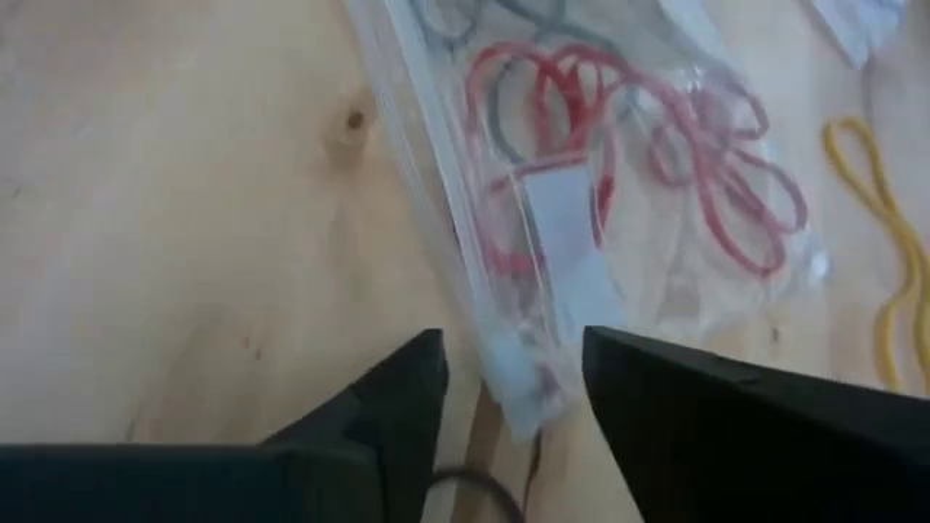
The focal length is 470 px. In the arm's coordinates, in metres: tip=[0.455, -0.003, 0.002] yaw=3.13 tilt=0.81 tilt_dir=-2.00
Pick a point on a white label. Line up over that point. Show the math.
White label: pixel (560, 238)
Spot straight below the gripper: (500, 348)
Offset right in the picture ≈ 0.020 m
Offset up in the picture ≈ 0.032 m
Picture right, in the arm's axes = (cos(yaw), sin(yaw)) = (cos(3.13), sin(3.13)) = (-1.000, 0.012)
Picture up, in the arm's axes = (-sin(yaw), cos(yaw)) = (-0.012, -1.000)
Move = offset right × picture right + offset up × picture up = 0.020 × (-1.000, 0.012) + 0.032 × (-0.012, -1.000) = (-0.020, -0.032) m
Target = tip + move = (0.455, -0.003) + (-0.020, -0.032) = (0.435, -0.035) m
Length of the move = √((-0.020)² + (-0.032)²) = 0.038 m
Lined up before moving (within 0.02 m)? 0.038 ≥ 0.02, so no
